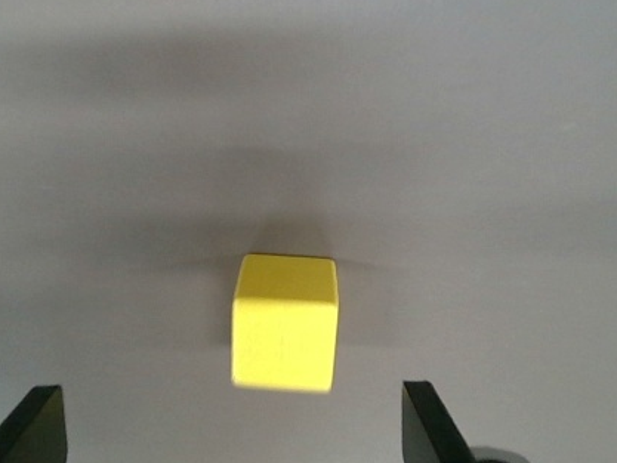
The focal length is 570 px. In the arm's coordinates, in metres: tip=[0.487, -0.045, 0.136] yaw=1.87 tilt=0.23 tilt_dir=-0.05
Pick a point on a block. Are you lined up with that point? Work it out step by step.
Block: pixel (284, 323)
Where the gripper would land: (269, 209)
Offset right in the image ≈ 0.010 m
Offset up in the image ≈ -0.036 m
Image right, in the arm's axes = (cos(yaw), sin(yaw)) = (cos(1.87), sin(1.87)) = (-0.295, 0.956)
Image up, in the arm's axes = (-sin(yaw), cos(yaw)) = (-0.956, -0.295)
Move = offset right × image right + offset up × image up = 0.010 × (-0.295, 0.956) + (-0.036) × (-0.956, -0.295) = (0.031, 0.020) m
Target = tip + move = (0.487, -0.045) + (0.031, 0.020) = (0.518, -0.025) m
Distance to move = √(0.031² + 0.020²) = 0.037 m
Lined up (within 0.02 m)? 0.037 ≥ 0.02, so no
